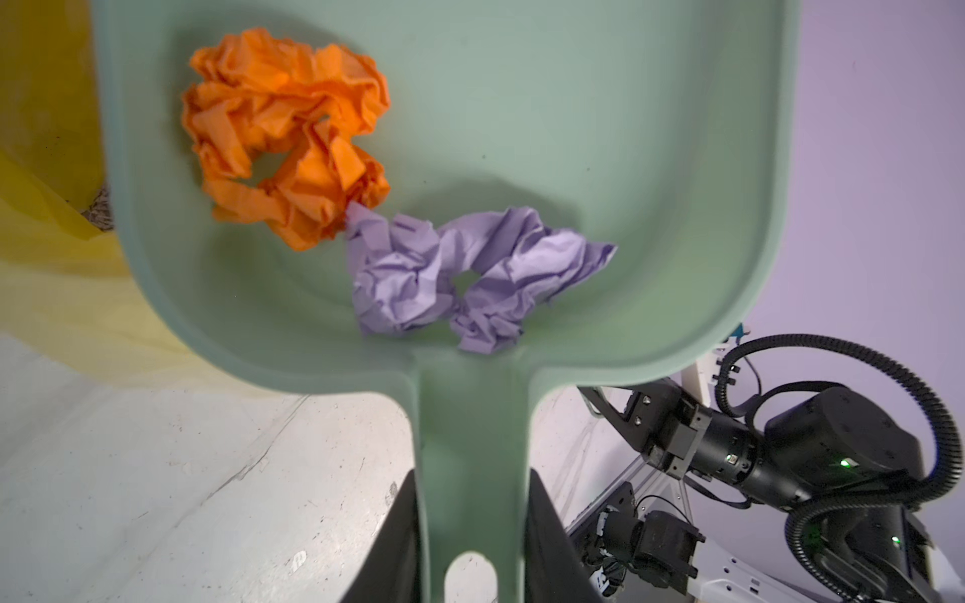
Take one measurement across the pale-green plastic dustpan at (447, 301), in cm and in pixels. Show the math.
Physical size ≈ 12.3 cm
Opposite edges: (150, 301), (752, 301)
Size in the image = 752 - 150 = 602 px
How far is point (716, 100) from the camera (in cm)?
8.4
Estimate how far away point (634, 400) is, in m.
0.337
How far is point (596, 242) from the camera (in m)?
0.098
